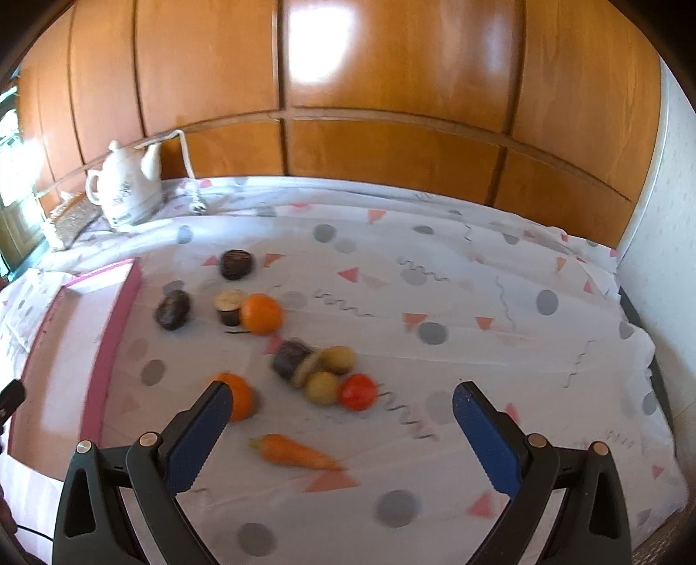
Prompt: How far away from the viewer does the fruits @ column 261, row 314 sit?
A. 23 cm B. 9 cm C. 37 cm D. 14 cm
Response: A

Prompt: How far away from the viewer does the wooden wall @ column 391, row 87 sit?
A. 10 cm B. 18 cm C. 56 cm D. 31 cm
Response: D

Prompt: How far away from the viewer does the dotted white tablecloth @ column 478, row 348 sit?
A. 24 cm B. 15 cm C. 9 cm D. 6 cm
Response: A

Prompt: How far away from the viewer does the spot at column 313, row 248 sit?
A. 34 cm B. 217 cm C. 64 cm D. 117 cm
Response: A

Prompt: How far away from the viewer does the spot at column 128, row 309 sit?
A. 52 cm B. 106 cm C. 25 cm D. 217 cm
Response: C

